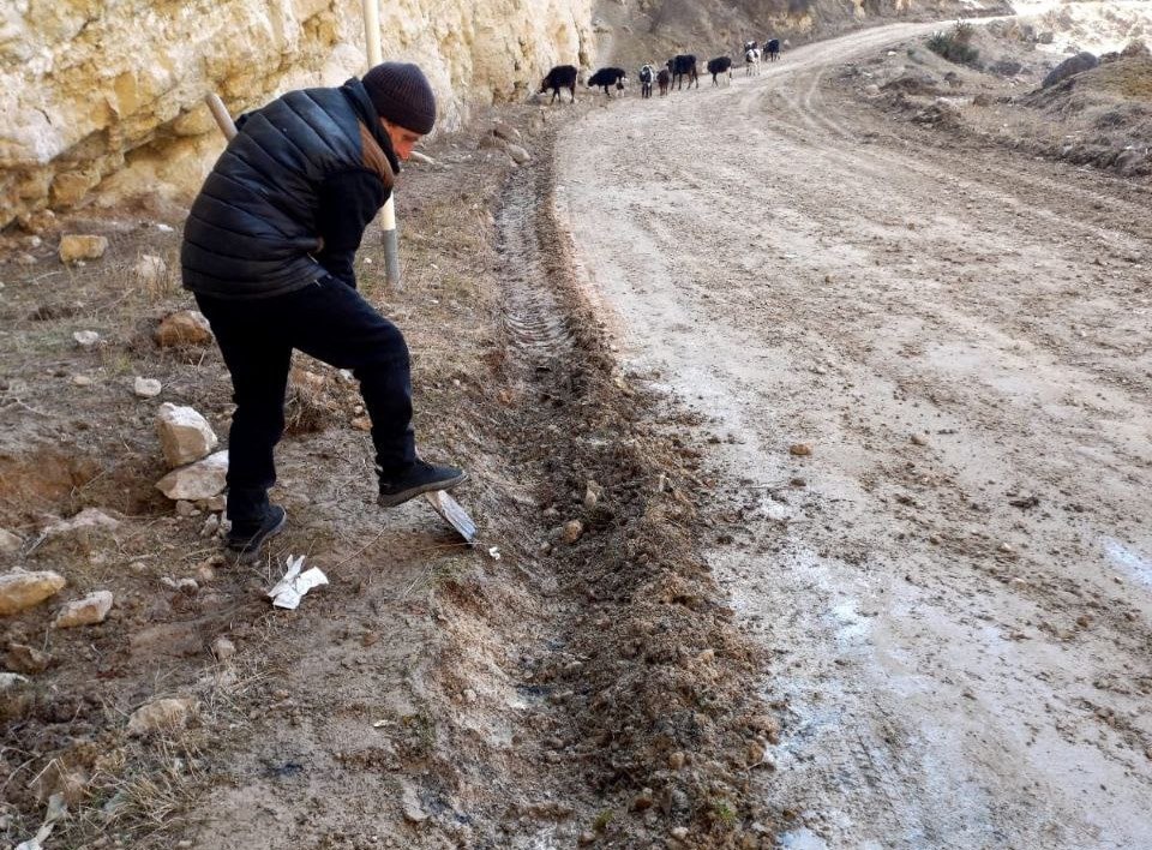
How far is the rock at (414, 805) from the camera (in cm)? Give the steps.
Edges: (402, 783), (421, 823)
Real size: about 12.4 cm
Size in the image = sqrt((421 - 402)^2 + (823 - 783)^2) = 44 px
Focal length: about 920 px
Distance from the camera = focal length * real size / size in the image = 920 * 12.4 / 44 = 259.3 cm
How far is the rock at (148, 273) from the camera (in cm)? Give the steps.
Edges: (150, 254), (150, 288)
Real size: about 22.5 cm
Size in the image = 288 - 254 = 34 px
Distance from the camera = focal length * real size / size in the image = 920 * 22.5 / 34 = 608.8 cm
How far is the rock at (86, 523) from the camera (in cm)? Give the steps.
Edges: (41, 531), (121, 522)
Real size: about 31.4 cm
Size in the image = sqrt((121 - 41)^2 + (531 - 522)^2) = 81 px
Distance from the camera = focal length * real size / size in the image = 920 * 31.4 / 81 = 356.6 cm
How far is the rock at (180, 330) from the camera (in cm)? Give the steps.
Edges: (154, 333), (211, 331)
Real size: about 31.9 cm
Size in the image = sqrt((211 - 154)^2 + (333 - 331)^2) = 57 px
Distance from the camera = focal length * real size / size in the image = 920 * 31.9 / 57 = 514.9 cm
